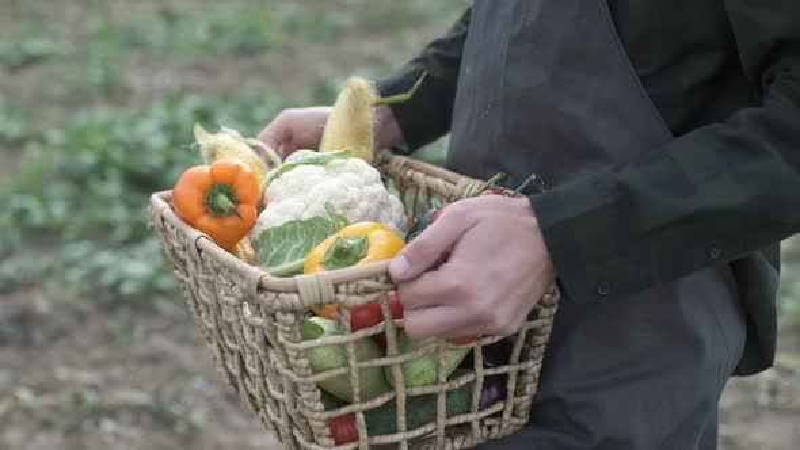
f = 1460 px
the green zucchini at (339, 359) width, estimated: 0.06 metres
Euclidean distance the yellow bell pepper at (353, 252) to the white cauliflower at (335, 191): 0.17 metres
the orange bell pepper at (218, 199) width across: 0.08 metres
